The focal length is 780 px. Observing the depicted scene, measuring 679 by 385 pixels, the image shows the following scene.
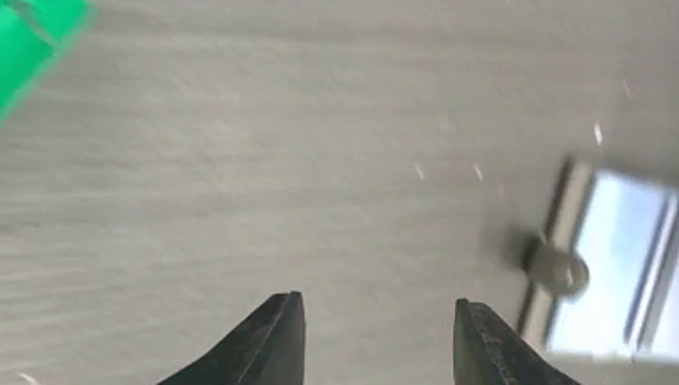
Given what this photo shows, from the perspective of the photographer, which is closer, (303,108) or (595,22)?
(303,108)

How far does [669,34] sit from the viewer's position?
40.2 cm

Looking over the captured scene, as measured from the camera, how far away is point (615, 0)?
376 millimetres

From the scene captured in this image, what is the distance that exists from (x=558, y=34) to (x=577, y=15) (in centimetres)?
1.6

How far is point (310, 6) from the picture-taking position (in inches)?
11.43

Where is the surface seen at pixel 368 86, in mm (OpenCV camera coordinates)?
(12, -42, 311)

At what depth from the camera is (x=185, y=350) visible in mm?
295

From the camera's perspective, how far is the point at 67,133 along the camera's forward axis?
25.6 cm

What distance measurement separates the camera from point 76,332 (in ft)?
0.89

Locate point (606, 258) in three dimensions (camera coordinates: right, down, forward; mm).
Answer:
(141, 35, 399)

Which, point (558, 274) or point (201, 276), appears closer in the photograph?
point (201, 276)

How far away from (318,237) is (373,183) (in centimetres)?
3.3

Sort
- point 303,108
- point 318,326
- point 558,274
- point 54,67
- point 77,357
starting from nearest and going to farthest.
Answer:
point 54,67
point 77,357
point 303,108
point 318,326
point 558,274

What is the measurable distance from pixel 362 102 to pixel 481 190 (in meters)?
0.08

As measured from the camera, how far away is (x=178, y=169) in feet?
0.91

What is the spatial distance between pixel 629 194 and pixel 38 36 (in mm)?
302

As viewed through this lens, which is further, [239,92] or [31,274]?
[239,92]

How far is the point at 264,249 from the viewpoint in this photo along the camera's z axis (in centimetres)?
30.3

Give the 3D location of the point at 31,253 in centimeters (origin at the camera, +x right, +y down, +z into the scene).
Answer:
(-10.0, 2.0, 25.8)

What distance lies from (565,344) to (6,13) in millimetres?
309

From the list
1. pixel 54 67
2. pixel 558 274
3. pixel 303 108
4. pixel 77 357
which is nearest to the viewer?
pixel 54 67

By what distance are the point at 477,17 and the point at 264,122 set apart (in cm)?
10.9

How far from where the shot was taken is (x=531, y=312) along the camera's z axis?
387mm
